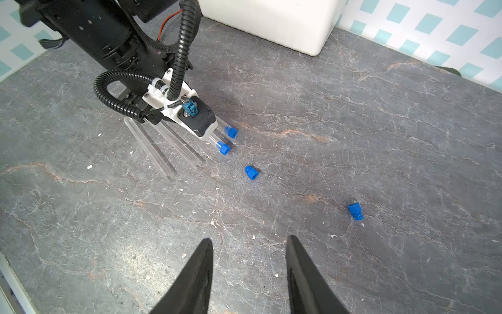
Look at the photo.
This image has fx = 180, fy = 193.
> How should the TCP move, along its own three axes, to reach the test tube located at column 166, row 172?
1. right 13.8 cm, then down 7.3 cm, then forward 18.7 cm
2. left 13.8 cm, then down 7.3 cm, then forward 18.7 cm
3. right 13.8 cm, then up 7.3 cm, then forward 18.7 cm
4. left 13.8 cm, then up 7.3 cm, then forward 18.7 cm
2.
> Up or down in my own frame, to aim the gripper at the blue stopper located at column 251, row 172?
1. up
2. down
2.
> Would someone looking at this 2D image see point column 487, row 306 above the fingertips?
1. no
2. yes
1.
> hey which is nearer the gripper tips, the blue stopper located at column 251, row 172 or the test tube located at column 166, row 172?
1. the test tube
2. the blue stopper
2.
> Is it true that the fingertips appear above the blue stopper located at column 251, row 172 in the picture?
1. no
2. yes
1.
